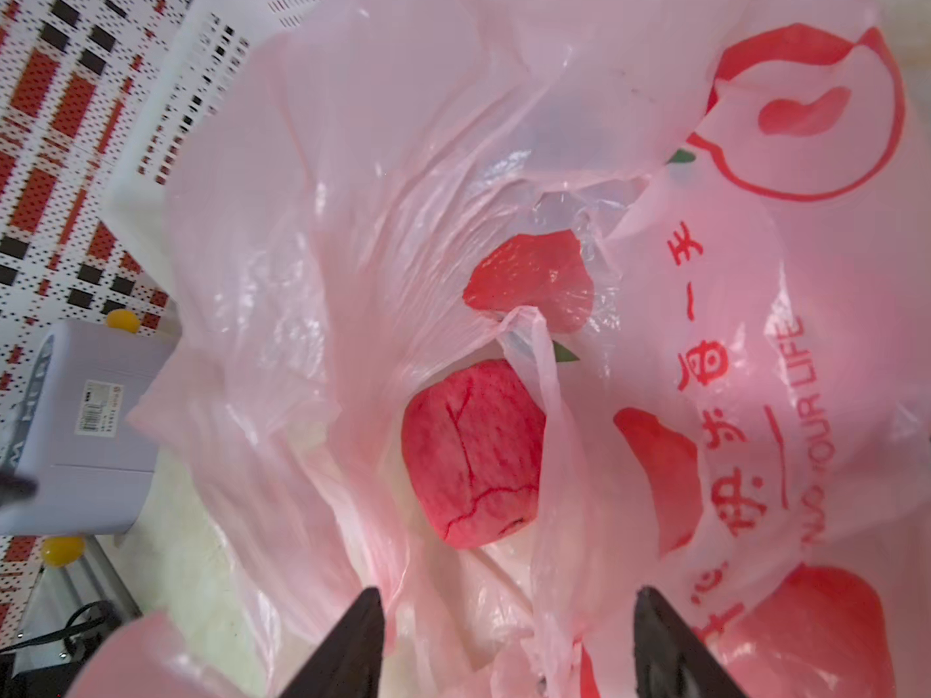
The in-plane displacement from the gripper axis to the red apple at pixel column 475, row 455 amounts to 10 mm to the left and 20 mm down.
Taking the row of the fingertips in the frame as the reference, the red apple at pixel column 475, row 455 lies above it.
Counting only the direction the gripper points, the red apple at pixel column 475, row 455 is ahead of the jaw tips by 83 mm.
